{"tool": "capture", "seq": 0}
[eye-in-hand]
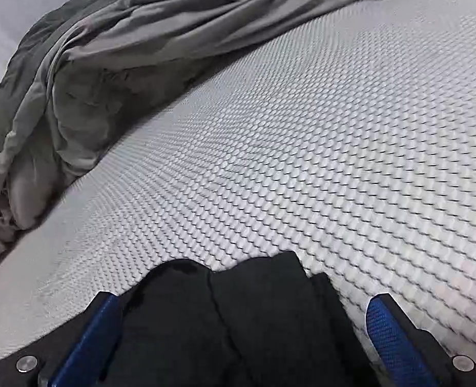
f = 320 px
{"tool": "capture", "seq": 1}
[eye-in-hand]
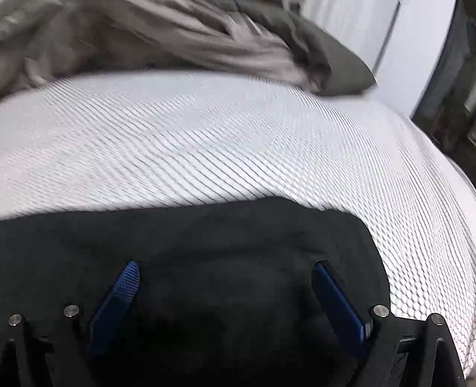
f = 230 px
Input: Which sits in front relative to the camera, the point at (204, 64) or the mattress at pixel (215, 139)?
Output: Pretty sure it's the mattress at pixel (215, 139).
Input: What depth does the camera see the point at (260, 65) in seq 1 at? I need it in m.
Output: 0.573 m from the camera.
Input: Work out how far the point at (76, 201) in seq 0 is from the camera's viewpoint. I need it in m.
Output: The depth is 0.540 m.
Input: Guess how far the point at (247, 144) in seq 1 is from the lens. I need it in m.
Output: About 0.291 m from the camera.
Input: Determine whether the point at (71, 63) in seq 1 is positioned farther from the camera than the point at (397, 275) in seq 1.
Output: Yes.
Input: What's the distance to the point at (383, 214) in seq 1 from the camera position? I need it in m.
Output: I'd estimate 0.253 m.
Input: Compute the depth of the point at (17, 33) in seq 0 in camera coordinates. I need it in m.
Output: Estimated at 1.215 m.
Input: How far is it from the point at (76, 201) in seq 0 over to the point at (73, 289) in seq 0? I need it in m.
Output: It comes to 0.242 m.
